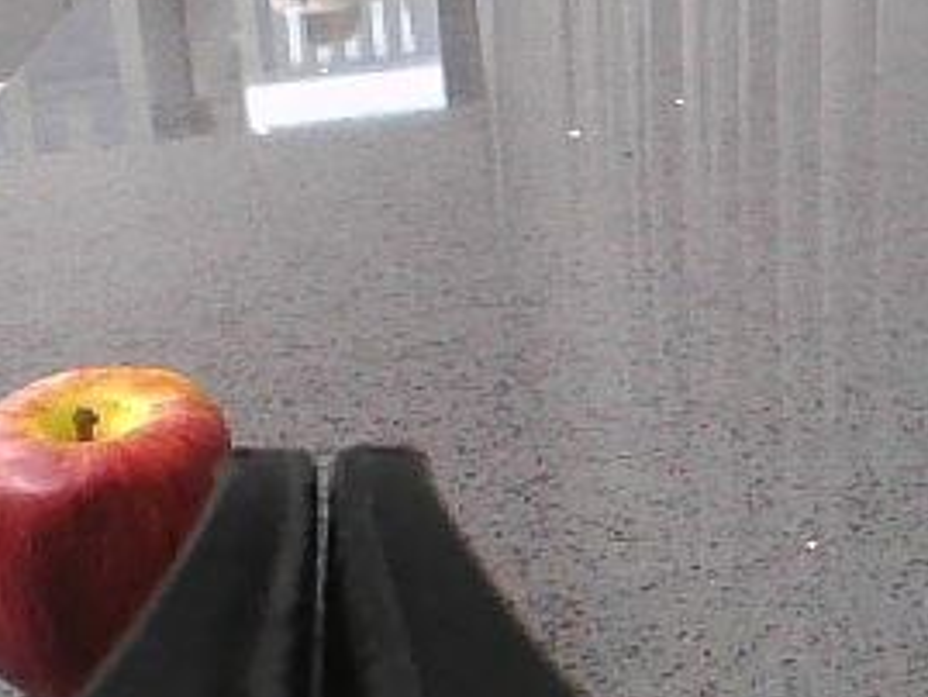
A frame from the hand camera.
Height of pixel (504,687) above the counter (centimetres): 15.8
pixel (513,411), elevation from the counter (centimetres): 0.0
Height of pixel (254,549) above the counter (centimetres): 15.9
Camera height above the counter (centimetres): 20.7
